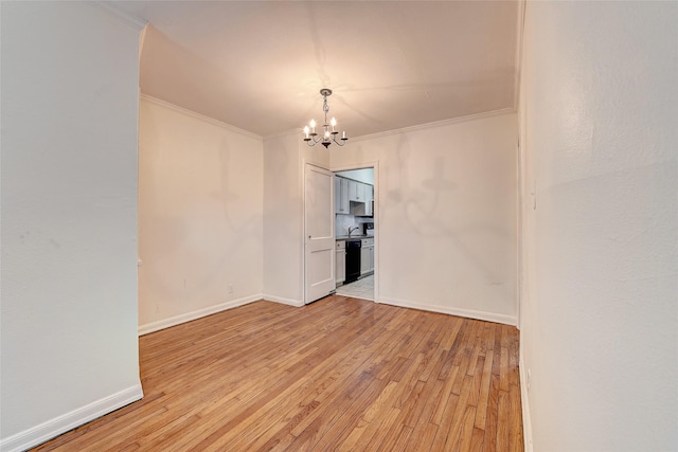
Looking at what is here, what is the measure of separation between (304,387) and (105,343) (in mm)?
1348

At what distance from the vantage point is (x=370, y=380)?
2162mm

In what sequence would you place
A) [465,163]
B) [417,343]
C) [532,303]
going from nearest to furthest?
[532,303], [417,343], [465,163]

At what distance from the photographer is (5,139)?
148 cm

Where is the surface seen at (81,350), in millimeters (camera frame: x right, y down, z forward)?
(-1572, 762, 1707)

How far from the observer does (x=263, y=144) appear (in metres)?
4.45

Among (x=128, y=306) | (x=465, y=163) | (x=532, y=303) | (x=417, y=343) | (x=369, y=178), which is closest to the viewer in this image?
(x=532, y=303)

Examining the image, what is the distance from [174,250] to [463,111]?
152 inches

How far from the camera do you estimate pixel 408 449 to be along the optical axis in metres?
1.52

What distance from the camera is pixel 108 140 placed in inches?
71.6

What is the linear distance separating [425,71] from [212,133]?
274cm

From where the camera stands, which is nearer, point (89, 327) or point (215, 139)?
point (89, 327)

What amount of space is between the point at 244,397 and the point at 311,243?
250 centimetres

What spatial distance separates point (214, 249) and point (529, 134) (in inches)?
141

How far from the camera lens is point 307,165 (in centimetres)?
421

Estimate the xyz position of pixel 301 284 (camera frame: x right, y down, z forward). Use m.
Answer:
(-0.55, 0.85, 4.09)

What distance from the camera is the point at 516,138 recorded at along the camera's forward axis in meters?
3.27

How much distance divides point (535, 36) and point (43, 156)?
2.60 meters

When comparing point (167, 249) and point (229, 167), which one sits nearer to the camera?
point (167, 249)

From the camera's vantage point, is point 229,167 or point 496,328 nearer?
point 496,328

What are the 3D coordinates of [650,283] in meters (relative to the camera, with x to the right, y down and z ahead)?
(0.39, 0.07, 0.35)

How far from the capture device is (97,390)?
1768mm

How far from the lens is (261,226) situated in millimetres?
4418
